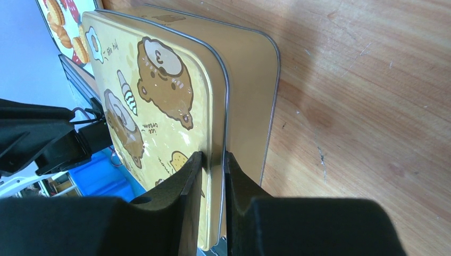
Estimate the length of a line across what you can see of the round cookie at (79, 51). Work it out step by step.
Actual size ≈ 4.9 cm
Endpoints: (74, 37), (85, 63)
Size in the image = √((85 − 74)² + (63 − 37)²) = 28 px
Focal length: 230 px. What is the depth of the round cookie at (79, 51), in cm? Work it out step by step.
Distance from the camera = focal length × actual size / size in the image = 230 × 4.9 / 28 = 40.2 cm
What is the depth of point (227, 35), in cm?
13.8
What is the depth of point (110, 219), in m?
0.03
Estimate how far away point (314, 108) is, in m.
0.15
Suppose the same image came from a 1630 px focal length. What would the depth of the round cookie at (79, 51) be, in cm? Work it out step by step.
Distance from the camera = focal length × actual size / size in the image = 1630 × 4.9 / 28 = 285.3 cm
